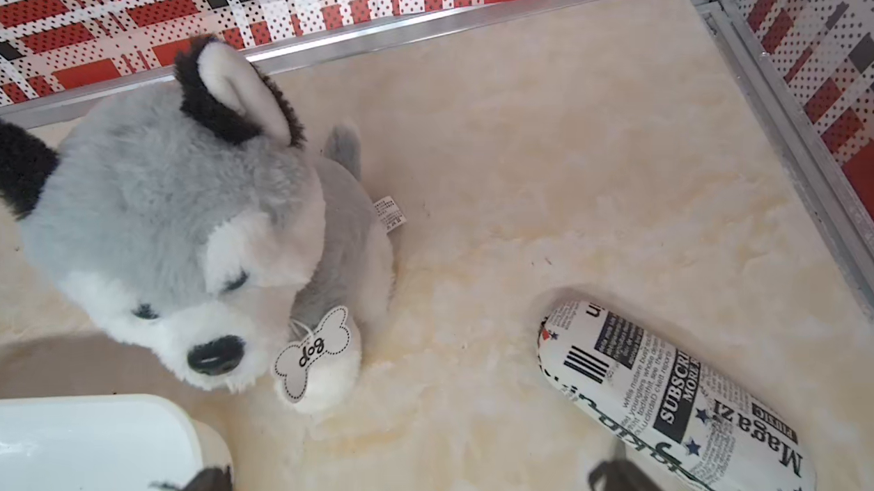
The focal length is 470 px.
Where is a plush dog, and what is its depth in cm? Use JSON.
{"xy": [208, 236], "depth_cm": 16.6}
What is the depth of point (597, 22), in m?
0.442
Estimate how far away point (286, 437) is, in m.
0.325
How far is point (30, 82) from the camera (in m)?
0.522
